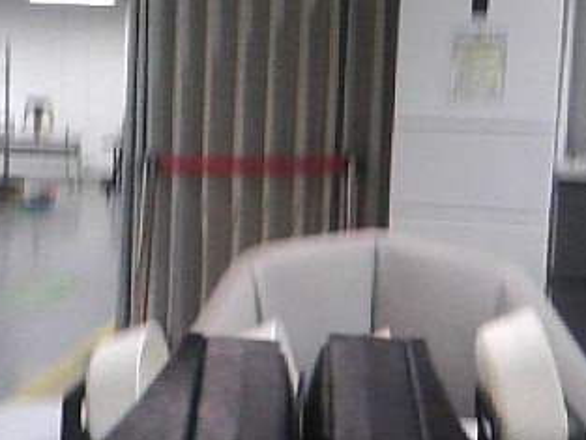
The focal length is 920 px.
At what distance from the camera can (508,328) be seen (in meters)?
0.740

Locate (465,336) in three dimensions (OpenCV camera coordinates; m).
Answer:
(0.201, 0.135, 1.072)

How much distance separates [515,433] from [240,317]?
41.8cm

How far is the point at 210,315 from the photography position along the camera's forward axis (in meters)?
1.060

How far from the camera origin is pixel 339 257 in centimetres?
112.4

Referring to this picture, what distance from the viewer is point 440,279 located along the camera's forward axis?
1.101 meters

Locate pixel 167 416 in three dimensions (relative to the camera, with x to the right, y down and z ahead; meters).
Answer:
(-0.013, 0.020, 0.094)

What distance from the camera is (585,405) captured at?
965mm

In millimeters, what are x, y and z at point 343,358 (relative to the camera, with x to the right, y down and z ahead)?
(6, 16, 108)

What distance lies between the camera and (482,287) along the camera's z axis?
3.548 feet

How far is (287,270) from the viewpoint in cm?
110.0

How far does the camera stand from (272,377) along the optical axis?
104mm

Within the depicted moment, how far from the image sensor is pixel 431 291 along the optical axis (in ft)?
3.611
